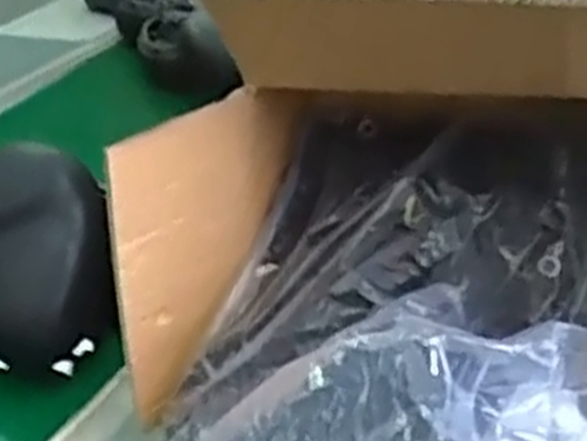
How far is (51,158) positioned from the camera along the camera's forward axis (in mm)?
828

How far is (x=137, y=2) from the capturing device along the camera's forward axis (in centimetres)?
158.2

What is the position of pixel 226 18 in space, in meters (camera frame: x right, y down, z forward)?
(-0.040, -0.122, 0.616)

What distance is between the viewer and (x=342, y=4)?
1.885ft

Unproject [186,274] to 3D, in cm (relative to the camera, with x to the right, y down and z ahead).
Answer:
(-7.4, 3.7, 71.2)

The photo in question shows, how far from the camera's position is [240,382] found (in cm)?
70.9

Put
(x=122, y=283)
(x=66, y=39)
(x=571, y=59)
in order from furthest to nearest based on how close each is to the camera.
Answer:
(x=66, y=39) → (x=122, y=283) → (x=571, y=59)

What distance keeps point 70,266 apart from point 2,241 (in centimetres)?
5.9

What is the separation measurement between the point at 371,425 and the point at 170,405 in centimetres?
25.4

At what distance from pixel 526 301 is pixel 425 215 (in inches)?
3.46

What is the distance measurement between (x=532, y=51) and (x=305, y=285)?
9.54 inches

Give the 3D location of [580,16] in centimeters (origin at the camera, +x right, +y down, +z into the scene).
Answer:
(15.2, -10.8, 55.1)

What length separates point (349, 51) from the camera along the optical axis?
62.2 centimetres

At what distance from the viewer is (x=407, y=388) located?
1.753 ft

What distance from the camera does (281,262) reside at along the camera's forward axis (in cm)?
76.0

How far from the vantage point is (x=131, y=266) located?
684 mm

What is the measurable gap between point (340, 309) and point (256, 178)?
0.134 m

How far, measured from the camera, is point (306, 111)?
2.670ft

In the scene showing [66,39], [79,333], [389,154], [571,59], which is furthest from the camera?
[66,39]

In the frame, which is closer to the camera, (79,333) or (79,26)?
(79,333)

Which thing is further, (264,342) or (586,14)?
(264,342)

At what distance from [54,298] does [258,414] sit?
0.332m

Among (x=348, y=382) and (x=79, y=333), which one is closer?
(x=348, y=382)
